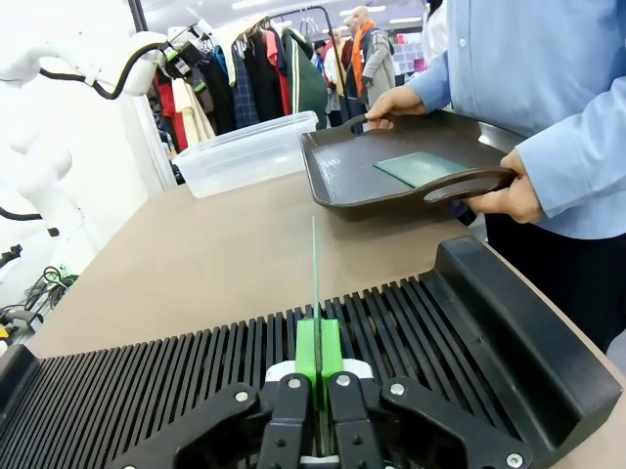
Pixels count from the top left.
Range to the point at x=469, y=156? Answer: 41.9 centimeters
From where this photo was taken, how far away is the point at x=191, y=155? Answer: 69.0 centimeters
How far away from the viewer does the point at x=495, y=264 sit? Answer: 22.3 centimeters
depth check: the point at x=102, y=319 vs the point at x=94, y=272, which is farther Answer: the point at x=94, y=272
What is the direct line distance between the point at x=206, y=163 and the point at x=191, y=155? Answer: 3.8 centimeters
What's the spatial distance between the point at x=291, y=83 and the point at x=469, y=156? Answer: 149.4 centimeters
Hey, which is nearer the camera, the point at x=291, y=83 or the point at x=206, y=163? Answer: the point at x=206, y=163
